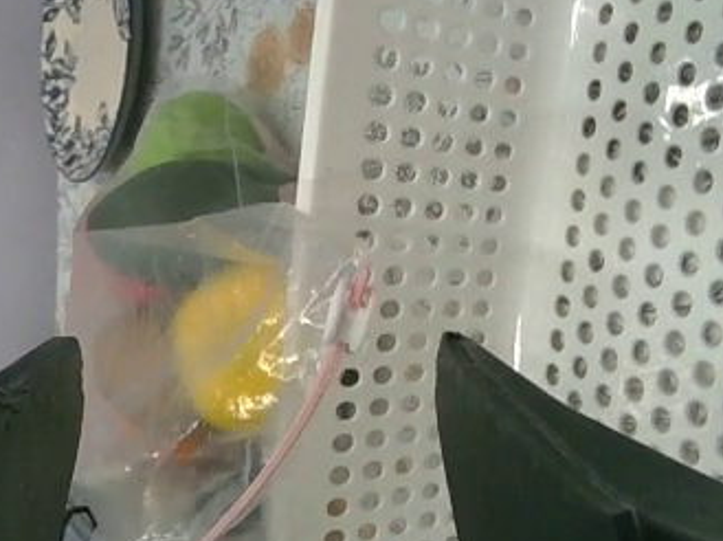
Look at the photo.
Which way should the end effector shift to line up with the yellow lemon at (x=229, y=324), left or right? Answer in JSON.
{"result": "left"}

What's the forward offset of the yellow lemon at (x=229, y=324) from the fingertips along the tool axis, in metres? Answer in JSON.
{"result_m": 0.097}

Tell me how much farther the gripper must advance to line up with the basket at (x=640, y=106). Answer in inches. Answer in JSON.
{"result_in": 4.7}

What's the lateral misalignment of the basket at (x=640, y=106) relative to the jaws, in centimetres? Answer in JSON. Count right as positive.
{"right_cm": 11.4}

